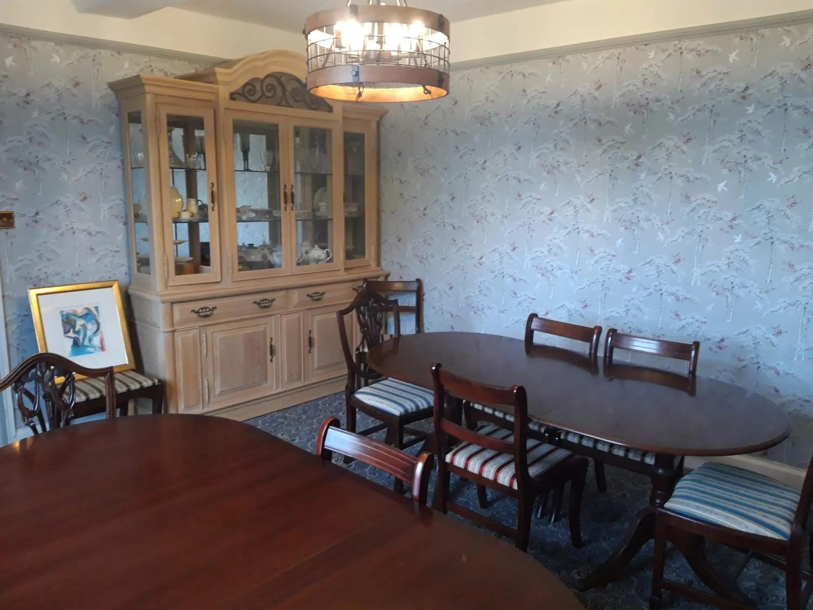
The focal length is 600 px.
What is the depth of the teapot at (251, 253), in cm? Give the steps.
Opposite edges: (238, 252), (268, 252)
True size ≈ 18.7 cm
Size in the image = 268 − 238 = 30 px
Depth = focal length × true size ÷ size in the image = 600 × 18.7 ÷ 30 = 374.0 cm
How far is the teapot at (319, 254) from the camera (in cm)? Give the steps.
Opposite edges: (306, 254), (332, 254)
True size ≈ 17.2 cm
Size in the image = 332 − 306 = 26 px
Depth = focal length × true size ÷ size in the image = 600 × 17.2 ÷ 26 = 396.9 cm
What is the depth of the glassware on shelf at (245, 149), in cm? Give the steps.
Opposite edges: (244, 133), (245, 171)
True size ≈ 23.1 cm
Size in the image = √((245 − 244)² + (171 − 133)²) = 38 px
Depth = focal length × true size ÷ size in the image = 600 × 23.1 ÷ 38 = 364.7 cm
